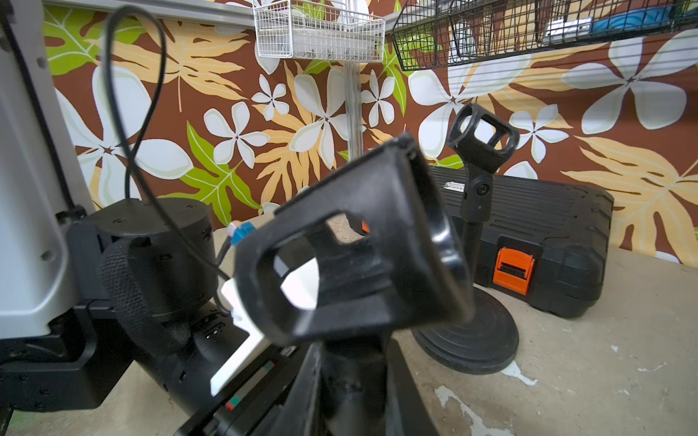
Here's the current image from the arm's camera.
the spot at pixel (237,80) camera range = 22.0 inches.
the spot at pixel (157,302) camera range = 5.8 inches.
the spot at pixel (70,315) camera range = 5.9 inches.
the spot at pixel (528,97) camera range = 17.9 inches.
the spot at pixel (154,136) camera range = 19.2 inches.
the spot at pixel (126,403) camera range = 9.3 inches.
